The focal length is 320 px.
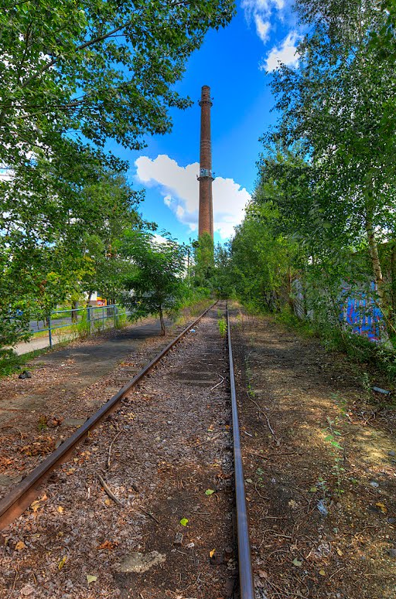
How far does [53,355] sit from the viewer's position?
364 inches

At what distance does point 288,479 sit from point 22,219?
561 cm

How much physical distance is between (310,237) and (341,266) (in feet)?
2.85

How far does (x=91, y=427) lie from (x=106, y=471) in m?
0.96

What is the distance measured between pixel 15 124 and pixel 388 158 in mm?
5014

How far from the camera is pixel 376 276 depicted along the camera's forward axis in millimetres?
6334

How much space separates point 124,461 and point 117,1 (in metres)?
7.04

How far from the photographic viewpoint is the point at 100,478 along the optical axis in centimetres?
303

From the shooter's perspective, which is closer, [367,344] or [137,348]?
[367,344]

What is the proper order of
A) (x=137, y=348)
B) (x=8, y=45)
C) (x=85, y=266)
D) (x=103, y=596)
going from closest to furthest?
1. (x=103, y=596)
2. (x=8, y=45)
3. (x=85, y=266)
4. (x=137, y=348)

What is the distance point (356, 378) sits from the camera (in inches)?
248

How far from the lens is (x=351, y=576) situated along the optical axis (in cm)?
192

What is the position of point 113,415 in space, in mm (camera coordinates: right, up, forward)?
(-1242, -1723, 4547)

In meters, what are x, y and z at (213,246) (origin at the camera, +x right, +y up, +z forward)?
(2.10, 7.16, 45.74)

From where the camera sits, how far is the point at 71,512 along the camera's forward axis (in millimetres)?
2560

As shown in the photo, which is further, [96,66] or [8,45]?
[96,66]

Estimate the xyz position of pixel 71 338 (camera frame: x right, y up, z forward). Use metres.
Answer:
(-4.77, -1.53, 11.95)

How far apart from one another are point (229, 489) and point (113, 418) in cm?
219

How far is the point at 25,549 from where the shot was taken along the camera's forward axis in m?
2.17

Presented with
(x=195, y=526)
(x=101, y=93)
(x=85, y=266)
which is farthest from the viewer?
(x=85, y=266)

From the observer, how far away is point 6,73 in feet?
13.9

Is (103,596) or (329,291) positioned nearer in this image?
(103,596)

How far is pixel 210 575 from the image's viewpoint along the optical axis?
1.95 metres
